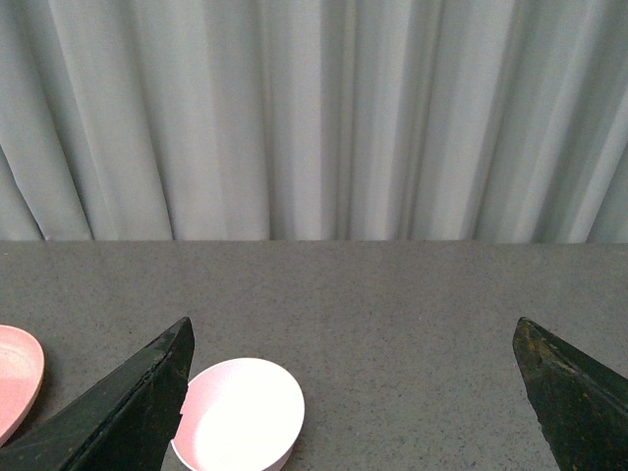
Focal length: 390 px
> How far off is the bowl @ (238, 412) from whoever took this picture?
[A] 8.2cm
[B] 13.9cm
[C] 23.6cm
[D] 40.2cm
D
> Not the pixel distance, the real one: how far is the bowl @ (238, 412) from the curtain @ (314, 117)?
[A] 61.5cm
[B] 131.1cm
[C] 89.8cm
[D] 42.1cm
D
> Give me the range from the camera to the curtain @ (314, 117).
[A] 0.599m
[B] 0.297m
A
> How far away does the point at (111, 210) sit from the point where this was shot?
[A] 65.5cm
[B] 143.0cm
A
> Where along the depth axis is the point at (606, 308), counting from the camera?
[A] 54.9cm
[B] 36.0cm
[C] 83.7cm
A
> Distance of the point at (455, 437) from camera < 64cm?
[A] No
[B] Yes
B
